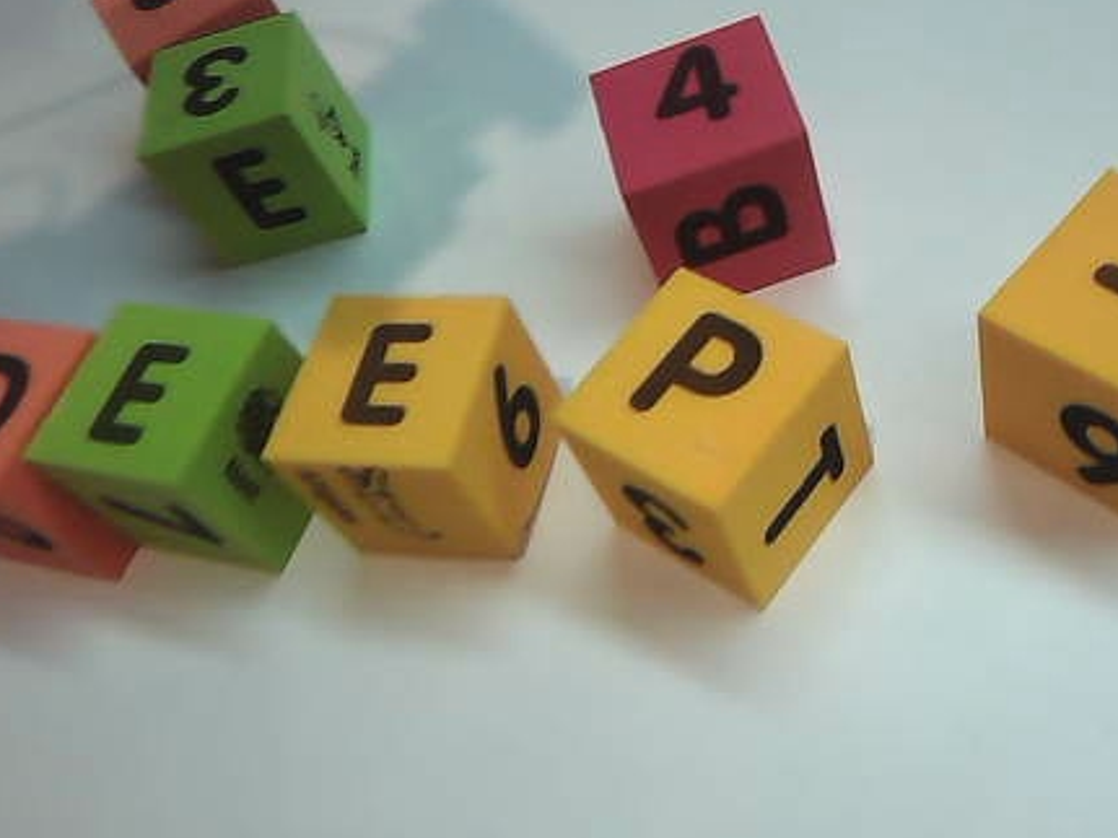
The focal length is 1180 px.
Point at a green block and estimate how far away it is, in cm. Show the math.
Location: (258, 141)
Edge pixels: (151, 173), (358, 112)
Size in pixels = sqrt((358 - 151)^2 + (173 - 112)^2) = 216 px
Real size ≈ 7.2 cm
Depth = focal length * real size / size in pixels = 1180 * 7.2 / 216 = 39.3 cm
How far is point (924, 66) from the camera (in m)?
0.376
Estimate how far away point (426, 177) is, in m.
0.402
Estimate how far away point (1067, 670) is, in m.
0.265
